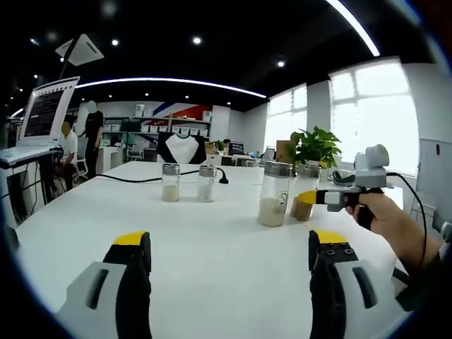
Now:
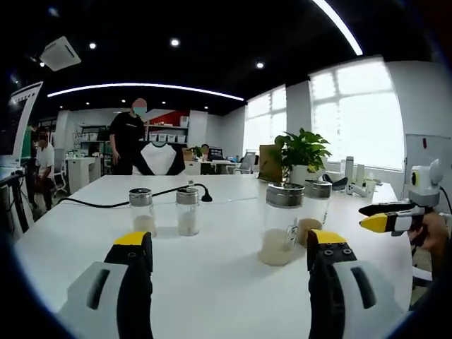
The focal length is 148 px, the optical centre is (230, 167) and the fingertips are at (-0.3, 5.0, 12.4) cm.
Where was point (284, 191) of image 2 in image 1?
[277, 164]
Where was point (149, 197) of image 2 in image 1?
[178, 169]
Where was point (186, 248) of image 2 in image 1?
[202, 210]
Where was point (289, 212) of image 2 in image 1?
[280, 181]
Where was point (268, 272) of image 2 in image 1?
[264, 229]
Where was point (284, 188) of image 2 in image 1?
[277, 163]
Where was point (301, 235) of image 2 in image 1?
[295, 208]
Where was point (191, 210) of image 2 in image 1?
[209, 183]
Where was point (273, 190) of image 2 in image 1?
[270, 164]
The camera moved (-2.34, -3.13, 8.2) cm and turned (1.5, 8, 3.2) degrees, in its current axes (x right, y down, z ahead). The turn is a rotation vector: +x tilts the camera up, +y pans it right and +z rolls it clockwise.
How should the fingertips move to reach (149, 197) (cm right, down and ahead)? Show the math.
Match in image 1: (178, 169)
Lens distortion: too large to triangulate
Estimated depth: about 22.7 cm
Right of the camera: about -14.2 cm
Down from the camera: about 5.2 cm
From the fingertips = (right, down, depth) - fingertips = (-14.2, 5.2, 22.7) - (-0.3, 5.0, 12.4) = (-13.9, 0.2, 10.3) cm
Would the fingertips close on that exact spot? no
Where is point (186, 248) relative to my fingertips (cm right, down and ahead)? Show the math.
Match in image 1: (202, 210)
Lens distortion: too large to triangulate
Estimated depth: about 21.5 cm
Right of the camera: about -7.4 cm
Down from the camera: about 13.7 cm
From the fingertips = (right, down, depth) - fingertips = (-7.4, 13.7, 21.5) - (-0.3, 5.0, 12.4) = (-7.1, 8.7, 9.1) cm
Would the fingertips close on that exact spot? no
